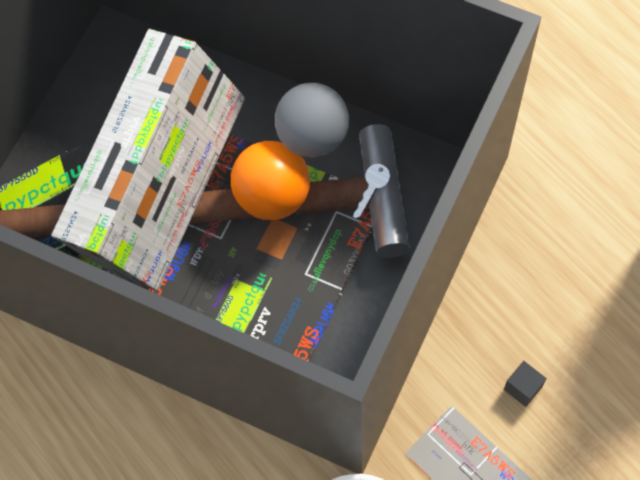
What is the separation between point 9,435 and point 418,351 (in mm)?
330

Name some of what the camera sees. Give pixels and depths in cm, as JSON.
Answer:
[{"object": "box", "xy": [150, 161], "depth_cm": 90.0}, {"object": "ball", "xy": [311, 120], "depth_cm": 93.3}]

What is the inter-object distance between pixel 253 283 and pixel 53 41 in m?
0.276

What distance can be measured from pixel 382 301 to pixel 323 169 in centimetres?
12.9

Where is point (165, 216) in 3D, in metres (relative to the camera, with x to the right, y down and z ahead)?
(-0.116, -0.018, 0.941)

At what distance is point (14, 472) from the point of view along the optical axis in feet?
3.213

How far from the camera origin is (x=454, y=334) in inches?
39.78

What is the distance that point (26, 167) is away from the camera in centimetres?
107.7

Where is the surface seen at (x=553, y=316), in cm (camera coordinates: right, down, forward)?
(18.8, 6.2, 101.3)

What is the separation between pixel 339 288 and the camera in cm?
101.0

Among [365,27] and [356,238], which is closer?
[365,27]

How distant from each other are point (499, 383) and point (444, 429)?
2.29 inches

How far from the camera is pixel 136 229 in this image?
2.989ft

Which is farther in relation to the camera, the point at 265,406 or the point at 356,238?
the point at 356,238

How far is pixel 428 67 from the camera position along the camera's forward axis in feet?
3.200

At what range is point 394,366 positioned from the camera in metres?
0.870

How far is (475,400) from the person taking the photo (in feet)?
3.246

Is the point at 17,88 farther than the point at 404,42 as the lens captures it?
Yes
